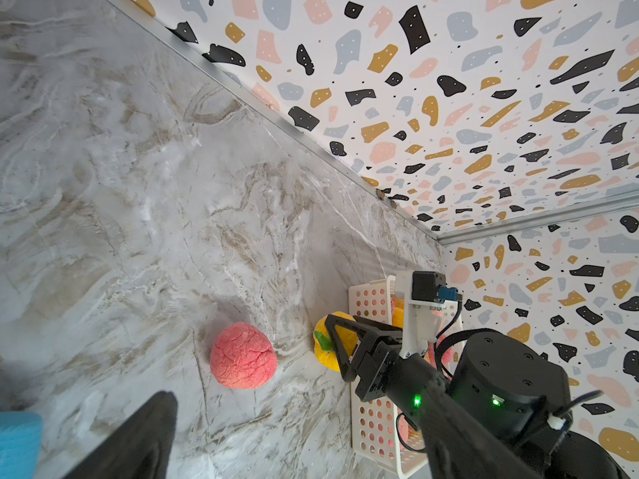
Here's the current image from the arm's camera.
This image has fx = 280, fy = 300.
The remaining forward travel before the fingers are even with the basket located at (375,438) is 162 mm.
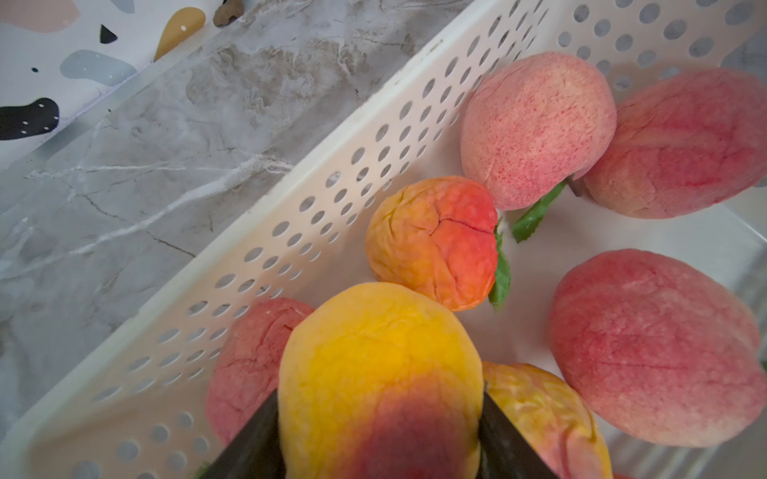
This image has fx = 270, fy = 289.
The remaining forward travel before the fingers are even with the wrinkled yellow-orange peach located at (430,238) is 42 mm.
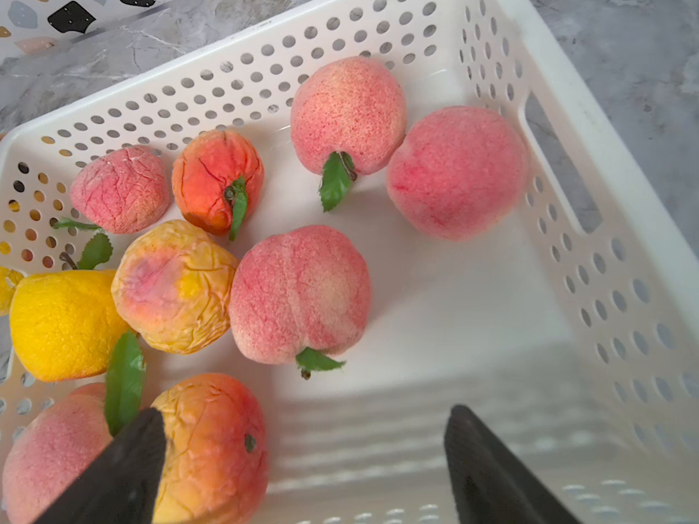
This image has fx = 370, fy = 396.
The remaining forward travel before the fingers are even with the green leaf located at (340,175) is 143 mm.
